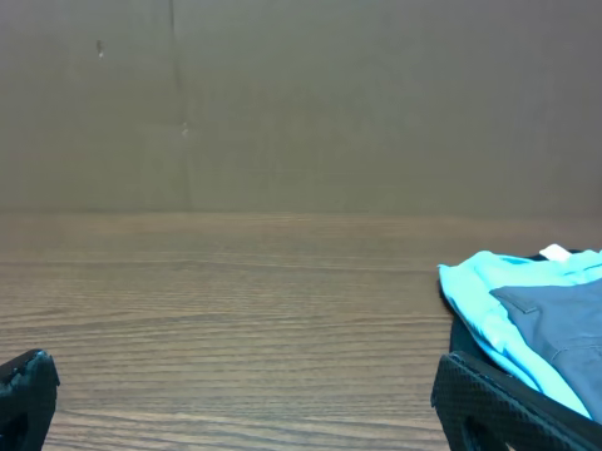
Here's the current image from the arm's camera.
- Is it a move to the right to line the TCP up with the grey cloth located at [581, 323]?
- Yes.
- camera to the grey cloth distance pls
A rough figure will do. Tell me briefly.
- The depth is 13 inches.
